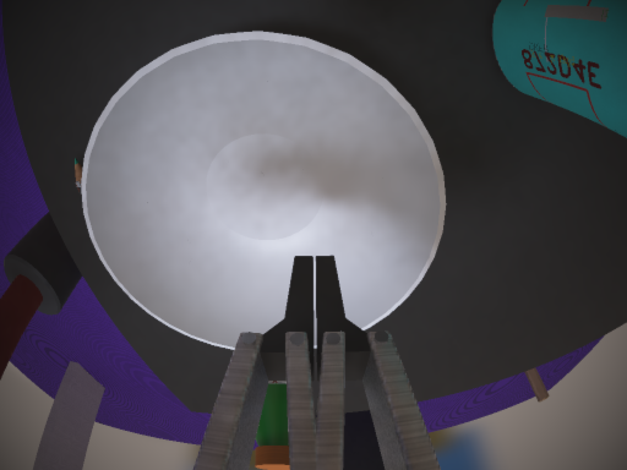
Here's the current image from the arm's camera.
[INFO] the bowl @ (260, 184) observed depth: 0.170 meters
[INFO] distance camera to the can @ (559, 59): 0.077 meters
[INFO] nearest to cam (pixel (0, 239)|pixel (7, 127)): Pixel (7, 127)
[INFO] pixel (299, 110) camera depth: 0.138 meters
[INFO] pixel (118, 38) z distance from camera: 0.110 meters
